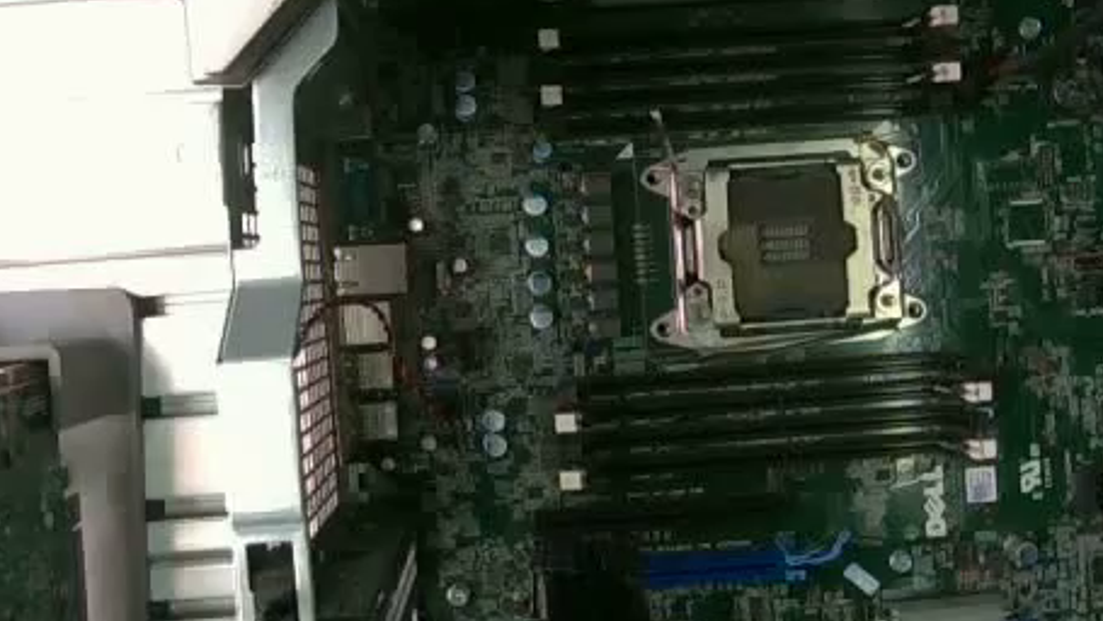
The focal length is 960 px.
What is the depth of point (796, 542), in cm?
35.3
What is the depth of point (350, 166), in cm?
34.7
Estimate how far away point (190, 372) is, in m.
0.370
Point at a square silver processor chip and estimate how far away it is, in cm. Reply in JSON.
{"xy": [784, 226], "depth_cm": 35.3}
